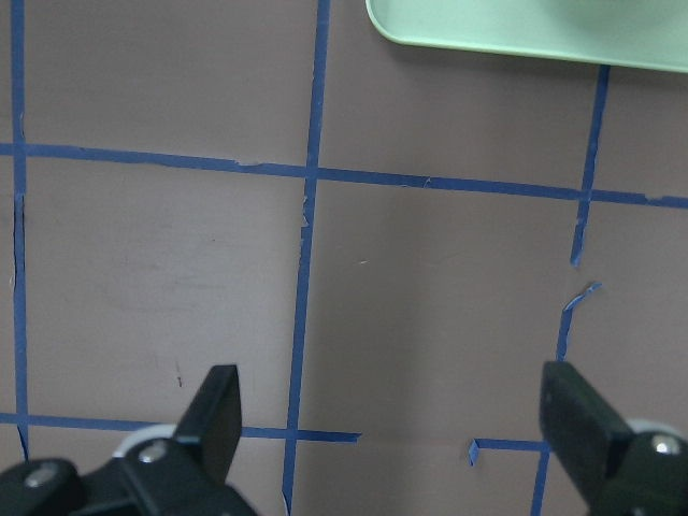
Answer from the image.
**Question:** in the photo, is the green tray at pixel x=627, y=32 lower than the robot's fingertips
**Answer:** No.

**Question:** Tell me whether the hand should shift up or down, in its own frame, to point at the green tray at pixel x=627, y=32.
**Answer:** To aim directly at the green tray at pixel x=627, y=32, the end effector must shift, in its own frame, up.

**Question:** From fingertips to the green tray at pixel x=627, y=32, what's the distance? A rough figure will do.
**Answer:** Straight-line range from the fingertips to the green tray at pixel x=627, y=32: 41 cm.

